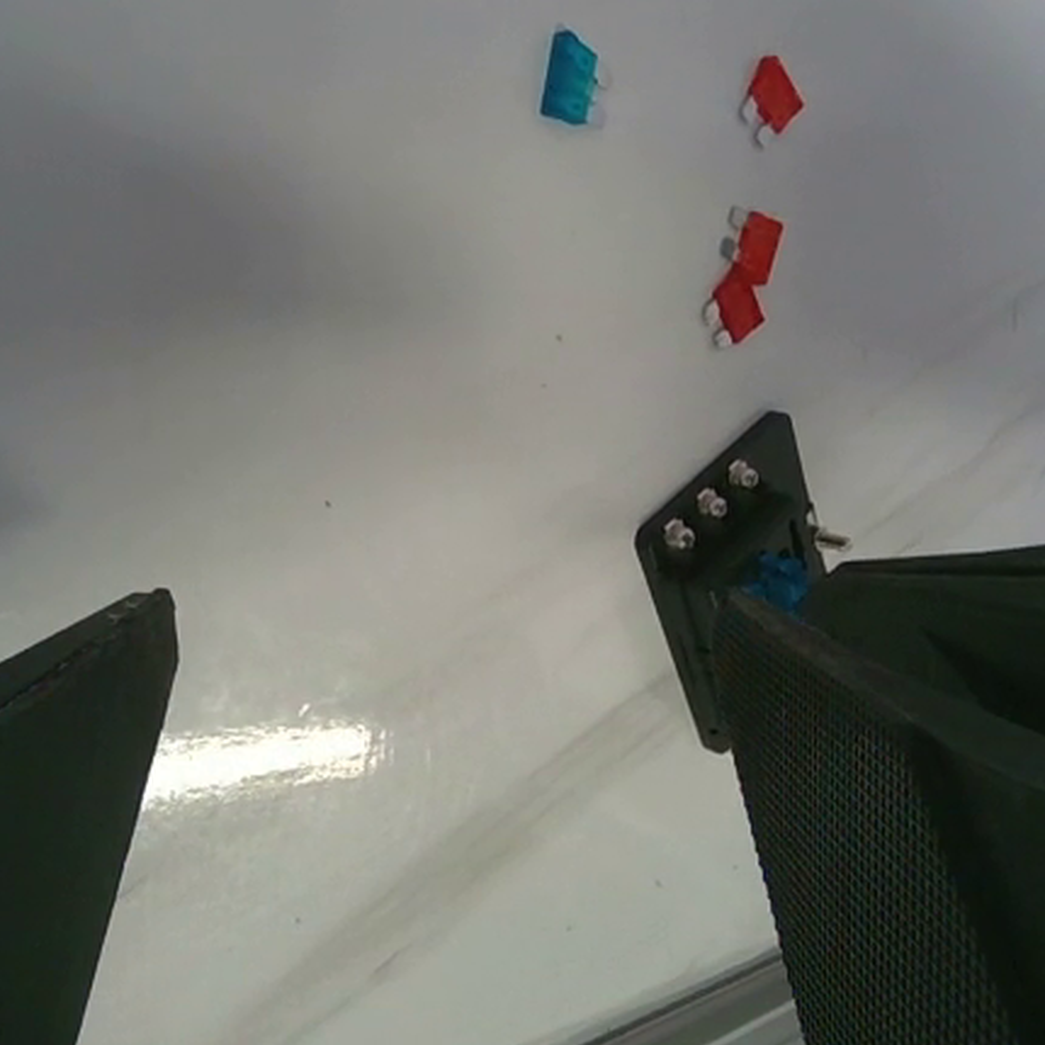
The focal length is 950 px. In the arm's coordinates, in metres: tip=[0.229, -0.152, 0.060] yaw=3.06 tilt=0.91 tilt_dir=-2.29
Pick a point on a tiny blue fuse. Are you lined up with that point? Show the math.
Tiny blue fuse: at (574, 76)
Going straight down, the gripper lands at: (248, 538)
Gap right in the image ≈ 0.084 m
Gap up in the image ≈ 0.098 m
Image right, in the arm's axes = (cos(yaw), sin(yaw)) = (cos(3.06), sin(3.06)) = (-0.997, 0.082)
Image up, in the arm's axes = (-sin(yaw), cos(yaw)) = (-0.082, -0.997)
Move = gap right × image right + gap up × image up = 0.084 × (-0.997, 0.082) + 0.098 × (-0.082, -0.997) = (-0.092, -0.091) m
New position = tip + move = (0.229, -0.152) + (-0.092, -0.091) = (0.137, -0.243) m
Length of the move = √((-0.092)² + (-0.091)²) = 0.129 m
Lined up (within 0.02 m)? 0.129 ≥ 0.02, so no
